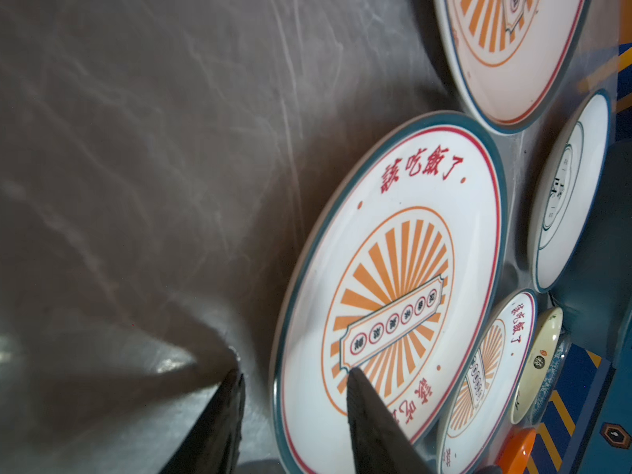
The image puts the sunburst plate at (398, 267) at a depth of 14.3 cm.
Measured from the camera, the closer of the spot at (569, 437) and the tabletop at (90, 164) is the tabletop at (90, 164).
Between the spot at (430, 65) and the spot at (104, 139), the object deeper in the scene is the spot at (430, 65).
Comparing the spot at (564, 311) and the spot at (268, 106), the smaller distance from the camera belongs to the spot at (268, 106).
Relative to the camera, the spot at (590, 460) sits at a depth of 66.8 cm.
